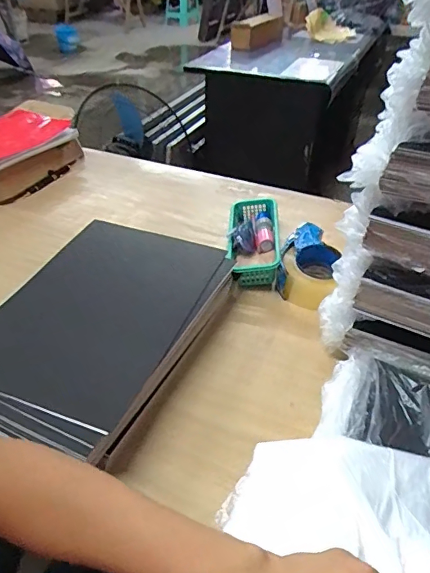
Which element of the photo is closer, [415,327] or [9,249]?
[415,327]

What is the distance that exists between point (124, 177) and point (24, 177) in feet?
0.791

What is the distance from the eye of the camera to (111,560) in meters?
0.269

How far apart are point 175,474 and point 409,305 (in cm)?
34.2

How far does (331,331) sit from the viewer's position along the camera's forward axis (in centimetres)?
63.9

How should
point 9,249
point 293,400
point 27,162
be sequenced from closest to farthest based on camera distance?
point 293,400 → point 9,249 → point 27,162

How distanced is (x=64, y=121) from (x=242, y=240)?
2.415ft

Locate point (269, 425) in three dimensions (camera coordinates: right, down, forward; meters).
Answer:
(0.070, 0.179, 0.568)

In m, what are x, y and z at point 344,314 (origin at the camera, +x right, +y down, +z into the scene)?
(0.173, 0.038, 0.610)

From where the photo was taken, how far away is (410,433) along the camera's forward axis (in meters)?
0.454

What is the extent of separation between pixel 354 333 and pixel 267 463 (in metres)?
0.248

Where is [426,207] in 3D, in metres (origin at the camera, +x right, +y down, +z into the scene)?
(0.228, -0.084, 0.505)

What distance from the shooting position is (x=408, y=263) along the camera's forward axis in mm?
517

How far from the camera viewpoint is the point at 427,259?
50.2 cm

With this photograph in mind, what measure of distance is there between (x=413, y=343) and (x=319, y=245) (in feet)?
0.931

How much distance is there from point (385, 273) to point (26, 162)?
0.891m

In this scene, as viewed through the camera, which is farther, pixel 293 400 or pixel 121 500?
pixel 293 400

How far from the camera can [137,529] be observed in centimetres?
27.4

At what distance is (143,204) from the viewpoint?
103.2 centimetres

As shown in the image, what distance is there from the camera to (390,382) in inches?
19.73

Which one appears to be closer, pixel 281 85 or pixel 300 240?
pixel 300 240

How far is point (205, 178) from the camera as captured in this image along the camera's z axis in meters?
1.151

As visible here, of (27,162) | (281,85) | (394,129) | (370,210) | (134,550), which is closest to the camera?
(134,550)
